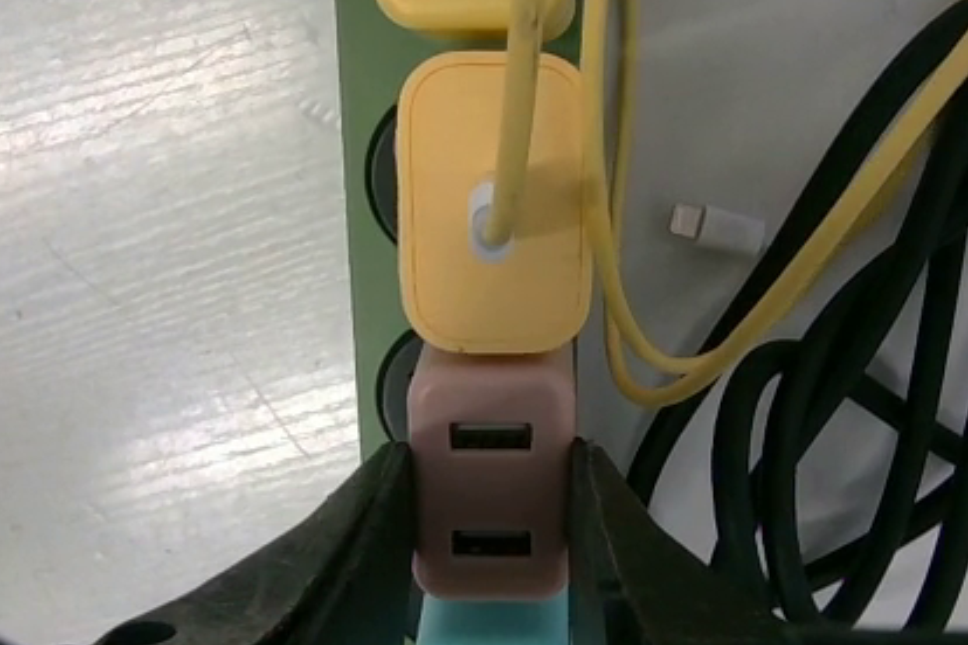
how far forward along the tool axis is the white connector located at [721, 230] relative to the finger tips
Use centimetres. Approx. 6.8 centimetres
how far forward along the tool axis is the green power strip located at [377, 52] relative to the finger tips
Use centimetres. Approx. 6.3 centimetres
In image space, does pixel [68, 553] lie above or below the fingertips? Below
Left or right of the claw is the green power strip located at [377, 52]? Left
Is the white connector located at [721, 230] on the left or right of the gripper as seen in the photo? Right
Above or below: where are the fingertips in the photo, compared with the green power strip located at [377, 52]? Below
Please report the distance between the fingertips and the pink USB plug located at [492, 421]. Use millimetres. Approx. 13 millimetres
